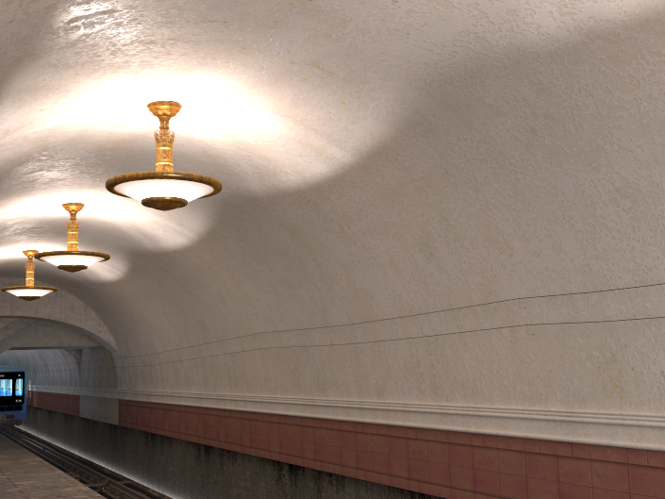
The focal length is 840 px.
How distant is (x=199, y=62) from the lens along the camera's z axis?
21.3 feet

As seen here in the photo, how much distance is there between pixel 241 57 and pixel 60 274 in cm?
1365

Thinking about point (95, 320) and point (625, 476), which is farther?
point (95, 320)

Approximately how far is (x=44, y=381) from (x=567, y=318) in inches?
1219

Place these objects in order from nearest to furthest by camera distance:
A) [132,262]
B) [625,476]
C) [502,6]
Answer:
[502,6] → [625,476] → [132,262]

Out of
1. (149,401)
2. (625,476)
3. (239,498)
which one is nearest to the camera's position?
(625,476)

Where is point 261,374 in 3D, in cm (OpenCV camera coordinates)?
(-108, 191, 1285)

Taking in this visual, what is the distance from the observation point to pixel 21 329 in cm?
2259

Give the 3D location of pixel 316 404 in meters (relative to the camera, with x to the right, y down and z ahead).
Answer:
(-0.21, 2.05, 11.07)

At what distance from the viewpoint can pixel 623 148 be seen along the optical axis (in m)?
5.51

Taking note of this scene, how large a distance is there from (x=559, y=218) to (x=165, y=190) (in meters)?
3.26

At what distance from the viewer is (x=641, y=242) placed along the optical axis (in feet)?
19.1

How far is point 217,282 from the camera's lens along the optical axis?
13.0 meters

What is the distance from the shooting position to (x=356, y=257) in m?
9.17

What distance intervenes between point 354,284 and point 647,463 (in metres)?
4.20

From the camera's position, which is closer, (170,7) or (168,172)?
(170,7)

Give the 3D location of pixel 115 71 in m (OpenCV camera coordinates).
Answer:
(-1.65, -1.36, 6.40)

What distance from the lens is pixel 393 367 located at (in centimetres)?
929

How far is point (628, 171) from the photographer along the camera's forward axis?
5.59m

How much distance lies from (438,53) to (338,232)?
3.61m

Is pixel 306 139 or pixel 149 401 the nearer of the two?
pixel 306 139

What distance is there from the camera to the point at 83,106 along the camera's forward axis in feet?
23.4

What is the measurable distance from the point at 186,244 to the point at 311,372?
9.53ft
